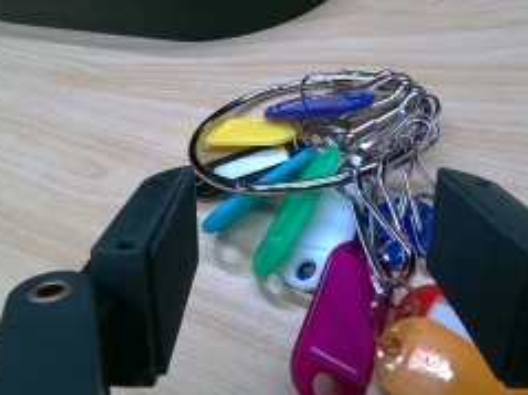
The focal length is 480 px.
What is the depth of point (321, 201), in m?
0.153
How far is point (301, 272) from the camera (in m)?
0.144
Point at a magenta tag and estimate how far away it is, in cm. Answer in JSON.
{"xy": [334, 325], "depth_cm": 12.3}
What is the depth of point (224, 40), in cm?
25.3
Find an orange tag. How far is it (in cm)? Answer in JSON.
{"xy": [447, 380], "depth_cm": 11.1}
